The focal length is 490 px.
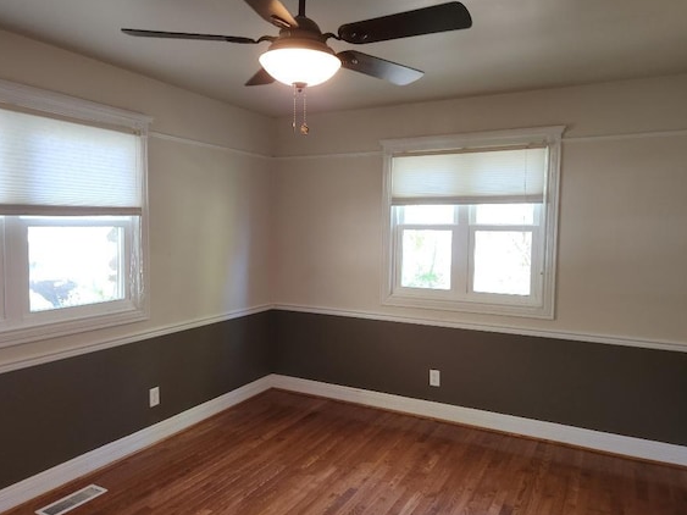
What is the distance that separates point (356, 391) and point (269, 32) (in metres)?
3.02

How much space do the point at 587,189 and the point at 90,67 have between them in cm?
336

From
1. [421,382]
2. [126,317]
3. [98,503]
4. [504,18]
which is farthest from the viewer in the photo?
[421,382]

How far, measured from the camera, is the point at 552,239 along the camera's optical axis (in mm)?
3514

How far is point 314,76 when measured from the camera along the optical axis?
1817mm

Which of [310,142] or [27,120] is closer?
[27,120]

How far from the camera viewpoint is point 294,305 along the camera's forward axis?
4.62 metres

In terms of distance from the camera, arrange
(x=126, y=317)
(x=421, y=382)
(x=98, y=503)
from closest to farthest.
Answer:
(x=98, y=503) < (x=126, y=317) < (x=421, y=382)

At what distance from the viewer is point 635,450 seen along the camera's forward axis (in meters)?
3.35

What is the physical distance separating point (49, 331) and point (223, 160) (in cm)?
186

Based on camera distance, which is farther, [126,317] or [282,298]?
[282,298]

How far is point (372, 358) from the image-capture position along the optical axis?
14.0 feet

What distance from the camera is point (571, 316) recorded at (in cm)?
350

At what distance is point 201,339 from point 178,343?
0.24m

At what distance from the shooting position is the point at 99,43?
2710mm

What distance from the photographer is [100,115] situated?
3.04 metres

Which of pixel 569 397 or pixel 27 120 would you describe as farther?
pixel 569 397

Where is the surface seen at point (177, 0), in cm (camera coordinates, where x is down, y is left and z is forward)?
(-115, 74, 215)

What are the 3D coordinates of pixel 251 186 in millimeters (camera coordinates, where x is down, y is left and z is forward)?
(-643, 823, 4381)

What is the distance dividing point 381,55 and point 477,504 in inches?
104

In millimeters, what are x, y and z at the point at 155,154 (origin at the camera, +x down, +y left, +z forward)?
(-730, 1328, 3442)

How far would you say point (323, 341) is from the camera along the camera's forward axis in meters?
4.48

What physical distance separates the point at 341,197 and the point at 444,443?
2172mm
